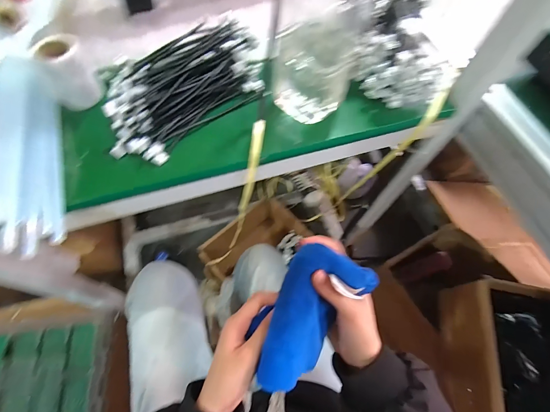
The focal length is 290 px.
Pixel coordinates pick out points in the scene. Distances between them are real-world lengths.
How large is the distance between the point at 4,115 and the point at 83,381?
24.08 inches

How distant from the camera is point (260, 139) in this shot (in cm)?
37.5

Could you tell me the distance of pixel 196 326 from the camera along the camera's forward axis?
1.576 ft

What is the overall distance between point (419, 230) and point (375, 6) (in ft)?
2.760

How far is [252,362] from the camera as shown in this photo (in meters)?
0.266

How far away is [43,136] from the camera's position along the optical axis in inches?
14.88

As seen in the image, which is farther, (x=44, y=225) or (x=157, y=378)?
(x=157, y=378)

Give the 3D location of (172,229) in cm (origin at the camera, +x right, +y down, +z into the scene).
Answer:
(-38.7, 8.9, 105.6)

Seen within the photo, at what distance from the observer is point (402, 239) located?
115.0 centimetres

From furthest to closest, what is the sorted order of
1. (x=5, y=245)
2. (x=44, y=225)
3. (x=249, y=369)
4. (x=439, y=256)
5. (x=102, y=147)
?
(x=439, y=256)
(x=102, y=147)
(x=44, y=225)
(x=5, y=245)
(x=249, y=369)

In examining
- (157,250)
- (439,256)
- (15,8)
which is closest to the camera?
(15,8)

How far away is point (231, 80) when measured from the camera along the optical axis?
42.9cm

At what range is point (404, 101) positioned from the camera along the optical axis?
1.401 feet

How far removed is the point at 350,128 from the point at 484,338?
458 mm

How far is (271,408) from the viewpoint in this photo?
0.398 metres

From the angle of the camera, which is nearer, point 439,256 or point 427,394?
point 427,394

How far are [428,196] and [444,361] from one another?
602 millimetres

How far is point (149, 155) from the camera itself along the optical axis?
0.366 m

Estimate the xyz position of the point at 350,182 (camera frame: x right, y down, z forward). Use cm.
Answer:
(31.1, -9.5, 119.1)

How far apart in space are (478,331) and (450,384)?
16.1 centimetres

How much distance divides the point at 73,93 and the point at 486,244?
111.0cm

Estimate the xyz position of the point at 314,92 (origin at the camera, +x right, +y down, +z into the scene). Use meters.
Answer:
(0.053, -0.154, 0.393)
